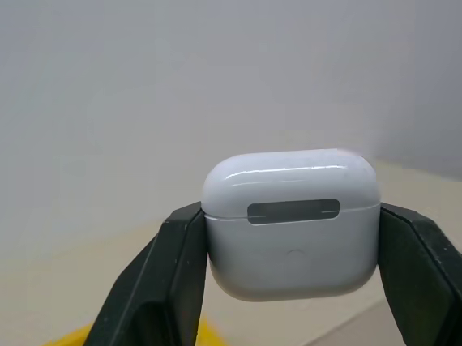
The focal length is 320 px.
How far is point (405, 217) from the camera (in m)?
0.079
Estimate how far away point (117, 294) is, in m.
0.063
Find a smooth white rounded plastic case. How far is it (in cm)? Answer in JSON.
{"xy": [291, 224], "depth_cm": 8.6}
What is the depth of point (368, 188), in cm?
8.4
